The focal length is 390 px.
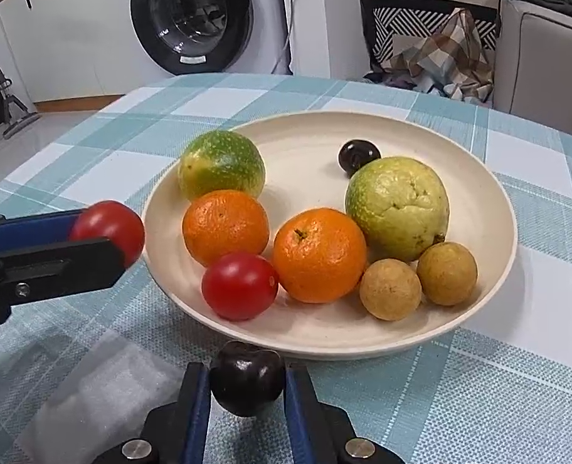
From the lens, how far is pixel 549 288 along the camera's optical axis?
0.168 m

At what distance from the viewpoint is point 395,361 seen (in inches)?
5.87

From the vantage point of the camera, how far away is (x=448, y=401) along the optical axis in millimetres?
132

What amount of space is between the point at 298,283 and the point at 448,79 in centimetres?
134.1

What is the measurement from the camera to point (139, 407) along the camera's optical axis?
139 millimetres

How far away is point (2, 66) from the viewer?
65.42 inches

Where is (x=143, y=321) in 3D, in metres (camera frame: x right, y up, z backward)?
(-0.069, -0.043, -0.175)

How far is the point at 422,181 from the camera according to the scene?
0.508 ft

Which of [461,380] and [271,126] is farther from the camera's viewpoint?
[271,126]

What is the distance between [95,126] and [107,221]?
317 mm

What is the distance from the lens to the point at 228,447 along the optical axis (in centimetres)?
12.6

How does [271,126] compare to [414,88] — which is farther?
[414,88]

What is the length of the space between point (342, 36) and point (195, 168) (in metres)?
1.167

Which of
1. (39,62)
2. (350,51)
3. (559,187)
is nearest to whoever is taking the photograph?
(559,187)

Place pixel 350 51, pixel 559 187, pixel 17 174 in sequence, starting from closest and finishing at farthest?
pixel 559 187
pixel 17 174
pixel 350 51

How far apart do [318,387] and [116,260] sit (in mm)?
91

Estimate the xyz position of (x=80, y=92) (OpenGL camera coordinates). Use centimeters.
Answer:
(-102.6, 76.0, -169.3)

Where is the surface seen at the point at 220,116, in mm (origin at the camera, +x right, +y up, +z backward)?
(-60, 111, -351)

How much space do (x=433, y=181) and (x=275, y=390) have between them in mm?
107

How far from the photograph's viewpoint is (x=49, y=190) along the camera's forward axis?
29.1cm

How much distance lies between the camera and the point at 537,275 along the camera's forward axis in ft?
0.576

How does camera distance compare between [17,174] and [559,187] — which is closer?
[559,187]
